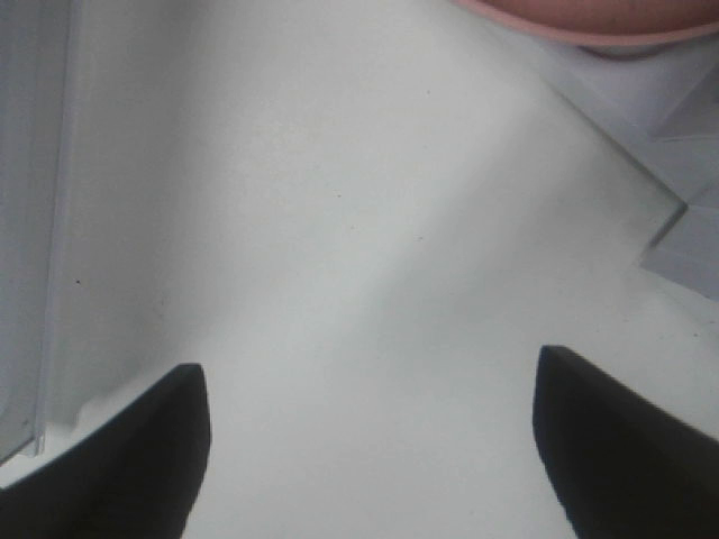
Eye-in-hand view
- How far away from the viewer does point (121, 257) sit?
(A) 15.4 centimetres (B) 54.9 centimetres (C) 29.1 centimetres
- C
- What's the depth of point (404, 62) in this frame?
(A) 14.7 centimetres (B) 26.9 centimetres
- B
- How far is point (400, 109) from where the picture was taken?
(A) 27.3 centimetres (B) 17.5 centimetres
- A
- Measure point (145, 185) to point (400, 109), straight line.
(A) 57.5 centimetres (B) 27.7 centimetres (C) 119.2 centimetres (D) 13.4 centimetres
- D
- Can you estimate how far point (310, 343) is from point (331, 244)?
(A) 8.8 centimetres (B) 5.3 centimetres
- B
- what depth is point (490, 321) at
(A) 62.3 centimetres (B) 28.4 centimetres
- B
